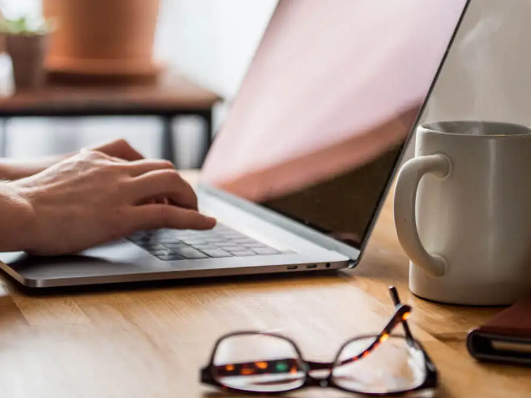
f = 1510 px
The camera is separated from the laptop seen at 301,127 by 1.2 m.
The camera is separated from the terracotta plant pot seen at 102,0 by 1.9 m.
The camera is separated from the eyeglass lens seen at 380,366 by 0.9 m.
